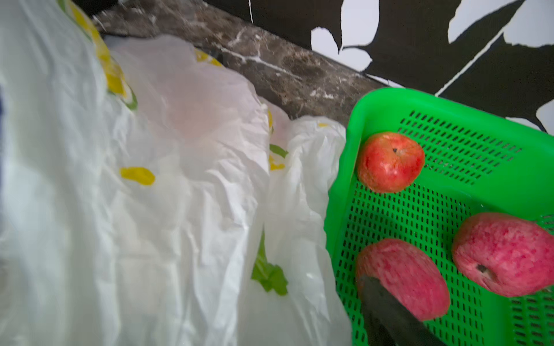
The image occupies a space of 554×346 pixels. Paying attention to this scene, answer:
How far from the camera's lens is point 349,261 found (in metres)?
0.236

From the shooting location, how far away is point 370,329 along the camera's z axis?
0.080 metres

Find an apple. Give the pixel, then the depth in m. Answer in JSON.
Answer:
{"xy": [401, 275], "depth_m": 0.166}

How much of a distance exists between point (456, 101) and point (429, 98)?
219 millimetres

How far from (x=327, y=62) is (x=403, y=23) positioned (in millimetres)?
132

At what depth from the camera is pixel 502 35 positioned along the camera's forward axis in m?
0.281

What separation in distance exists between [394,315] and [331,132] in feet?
0.466

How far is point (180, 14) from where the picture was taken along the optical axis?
17.17 inches

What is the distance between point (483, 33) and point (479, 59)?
0.036 metres

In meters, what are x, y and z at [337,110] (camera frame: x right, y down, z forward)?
(0.112, -0.111, 0.344)

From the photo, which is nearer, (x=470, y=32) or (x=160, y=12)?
(x=470, y=32)

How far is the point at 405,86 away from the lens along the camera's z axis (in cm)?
39.7

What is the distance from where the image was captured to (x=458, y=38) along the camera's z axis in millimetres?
308

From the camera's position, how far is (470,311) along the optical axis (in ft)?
0.727

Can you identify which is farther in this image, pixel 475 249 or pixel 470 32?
pixel 470 32

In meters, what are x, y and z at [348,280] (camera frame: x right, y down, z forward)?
(0.088, 0.114, 0.232)

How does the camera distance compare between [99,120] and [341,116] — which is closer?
[99,120]

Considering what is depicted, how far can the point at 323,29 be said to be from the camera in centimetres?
40.1
